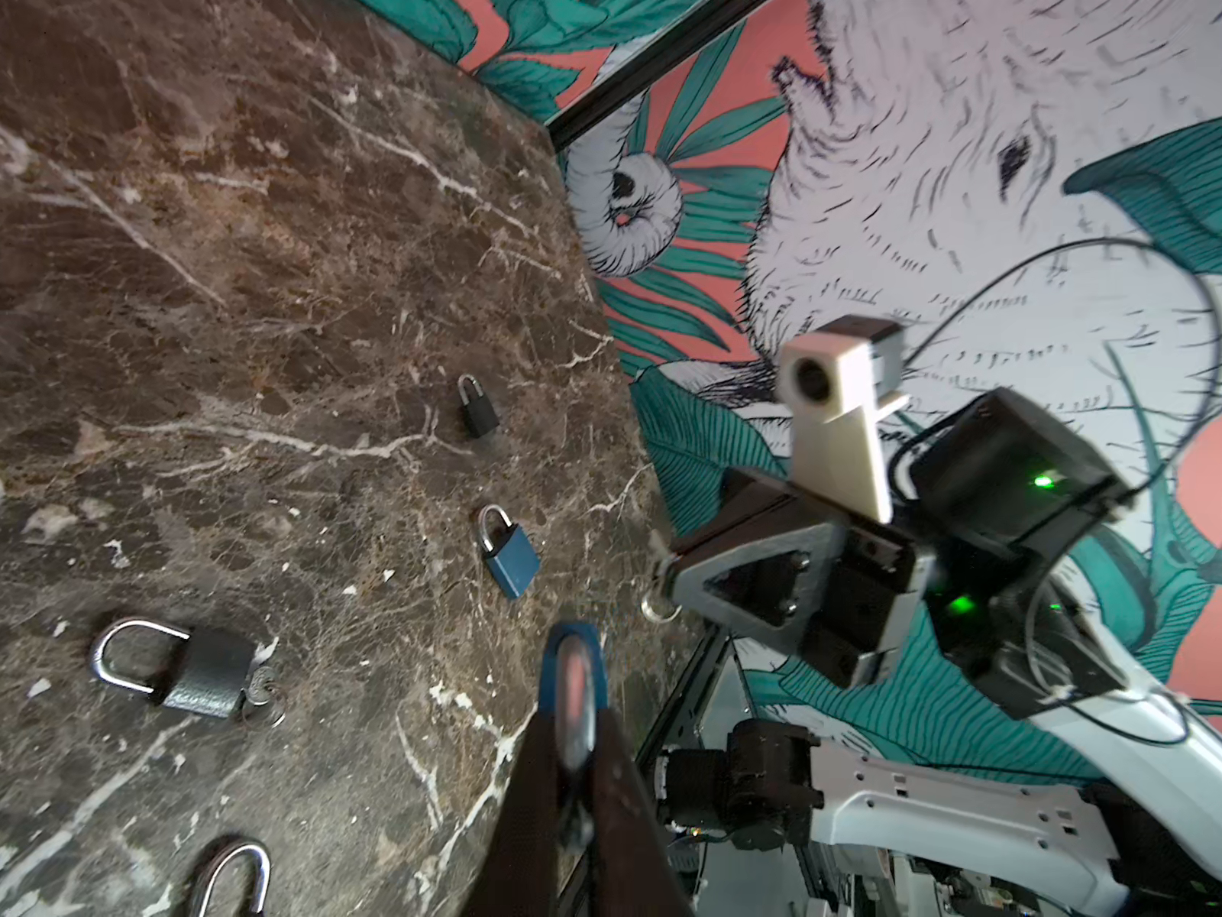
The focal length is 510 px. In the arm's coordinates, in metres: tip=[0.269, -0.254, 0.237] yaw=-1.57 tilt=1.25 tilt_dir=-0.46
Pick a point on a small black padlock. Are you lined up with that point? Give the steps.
Small black padlock: pixel (476, 409)
Where the gripper would land, going straight down: (113, 767)
Error right in the picture ~ 0.155 m
Error up in the picture ~ 0.242 m
Picture right, in the arm's axes = (cos(yaw), sin(yaw)) = (cos(-1.57), sin(-1.57)) = (0.001, -1.000)
Picture up, in the arm's axes = (-sin(yaw), cos(yaw)) = (1.000, 0.001)
Move = error right * picture right + error up * picture up = 0.155 * (0.001, -1.000) + 0.242 * (1.000, 0.001) = (0.242, -0.155) m
New position = tip + move = (0.269, -0.254) + (0.242, -0.155) = (0.511, -0.409) m
Distance to move = sqrt(0.242**2 + (-0.155)**2) = 0.287 m
Lined up (within 0.02 m)? 0.287 >= 0.02, so no
